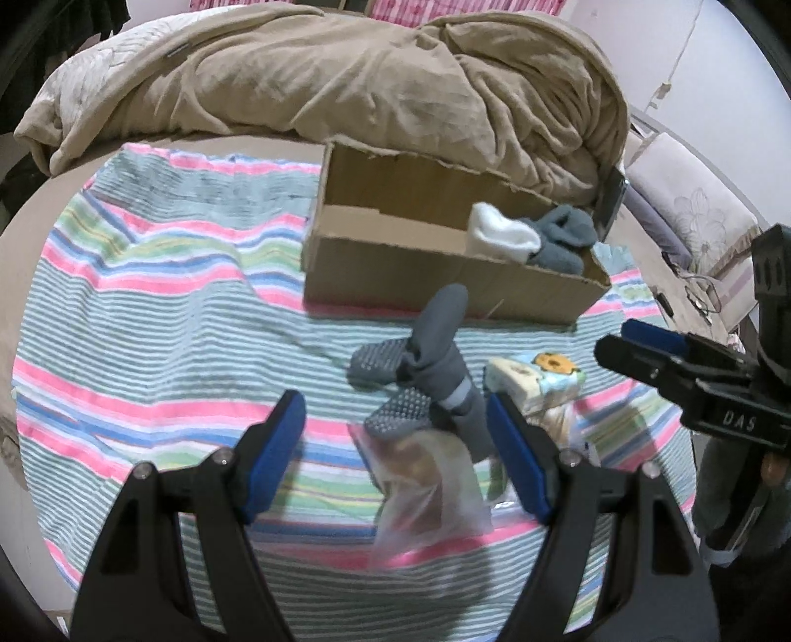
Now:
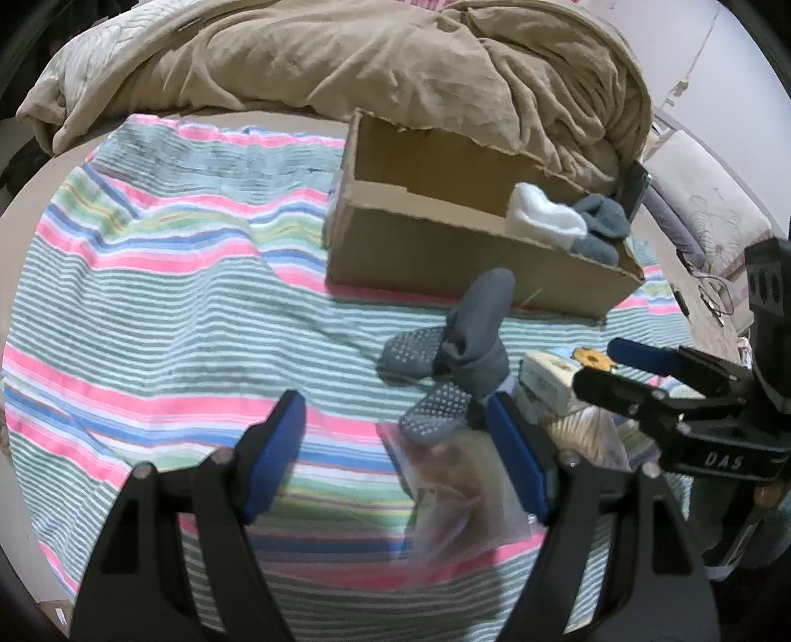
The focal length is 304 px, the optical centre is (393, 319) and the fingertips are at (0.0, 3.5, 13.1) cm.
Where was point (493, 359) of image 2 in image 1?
[447, 366]
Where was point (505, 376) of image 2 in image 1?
[461, 380]
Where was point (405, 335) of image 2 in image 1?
[370, 346]
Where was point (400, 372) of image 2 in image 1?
[367, 378]
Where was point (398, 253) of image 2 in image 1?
[363, 274]
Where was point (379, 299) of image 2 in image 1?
[350, 314]
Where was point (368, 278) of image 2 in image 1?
[341, 296]
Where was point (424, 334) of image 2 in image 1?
[389, 344]
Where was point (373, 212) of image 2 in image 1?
[337, 240]
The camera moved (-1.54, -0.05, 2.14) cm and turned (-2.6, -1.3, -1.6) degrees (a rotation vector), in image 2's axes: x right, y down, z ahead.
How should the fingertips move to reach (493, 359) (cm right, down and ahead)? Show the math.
Same point in image 1: (447, 366)
Lens distortion: too large to triangulate
Depth by eye ≈ 13.8 cm
Right of the camera ≈ 4.8 cm
Down from the camera ≈ 1.9 cm
Offset = (right, down, depth) - fingertips = (4.8, 1.9, 13.8) - (0.0, 3.5, 13.1) = (4.8, -1.6, 0.7) cm
Between the fingers? maybe
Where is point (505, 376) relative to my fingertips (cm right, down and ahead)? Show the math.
Same point in image 1: (461, 380)
Lens distortion: too large to triangulate
Depth by eye ≈ 14.2 cm
Right of the camera ≈ 5.6 cm
Down from the camera ≈ 2.8 cm
Offset = (right, down, depth) - fingertips = (5.6, 2.8, 14.2) - (0.0, 3.5, 13.1) = (5.6, -0.7, 1.1) cm
Between the fingers? no
